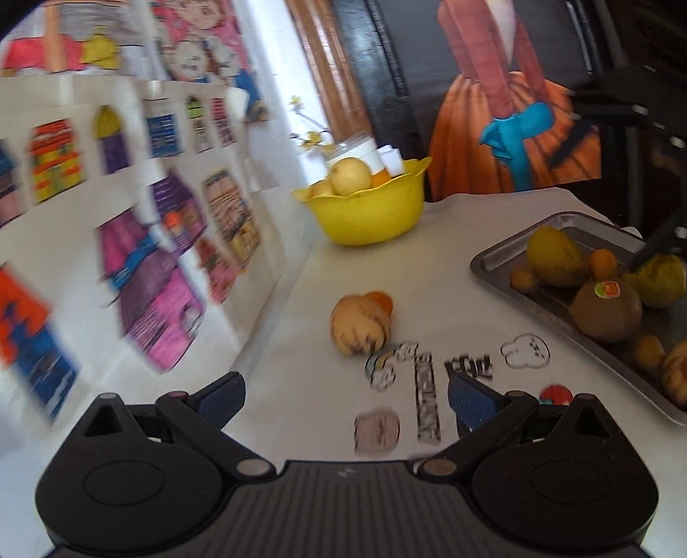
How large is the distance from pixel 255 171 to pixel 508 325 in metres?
0.348

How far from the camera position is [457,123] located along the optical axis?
2.273 ft

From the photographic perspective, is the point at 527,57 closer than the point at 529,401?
No

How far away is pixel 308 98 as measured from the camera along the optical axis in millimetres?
500

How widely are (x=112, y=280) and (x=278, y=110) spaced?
444 mm

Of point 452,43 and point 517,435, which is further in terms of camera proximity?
point 452,43

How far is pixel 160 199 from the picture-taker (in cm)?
20.7

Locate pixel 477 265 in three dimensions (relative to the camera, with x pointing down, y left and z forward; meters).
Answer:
(-0.035, -0.144, 0.328)

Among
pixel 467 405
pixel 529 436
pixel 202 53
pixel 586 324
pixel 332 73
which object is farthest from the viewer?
pixel 332 73

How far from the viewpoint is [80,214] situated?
0.136 m

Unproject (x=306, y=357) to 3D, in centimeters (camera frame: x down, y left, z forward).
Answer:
(5.7, 3.7, 29.5)

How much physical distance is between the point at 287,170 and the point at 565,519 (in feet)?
1.731

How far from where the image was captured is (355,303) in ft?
0.865

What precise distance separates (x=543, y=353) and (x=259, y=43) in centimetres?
62.1

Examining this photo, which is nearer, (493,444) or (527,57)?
(493,444)

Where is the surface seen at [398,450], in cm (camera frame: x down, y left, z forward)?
(9.9, -3.4, 18.7)

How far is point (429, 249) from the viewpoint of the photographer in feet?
1.368

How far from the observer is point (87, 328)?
0.138 meters

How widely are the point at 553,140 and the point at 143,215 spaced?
0.967 m

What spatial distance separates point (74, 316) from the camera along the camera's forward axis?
0.428 ft

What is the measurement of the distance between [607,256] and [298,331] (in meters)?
0.331

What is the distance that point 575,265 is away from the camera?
0.237 meters

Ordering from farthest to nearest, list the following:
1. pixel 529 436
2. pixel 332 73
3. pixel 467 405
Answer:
pixel 332 73, pixel 467 405, pixel 529 436
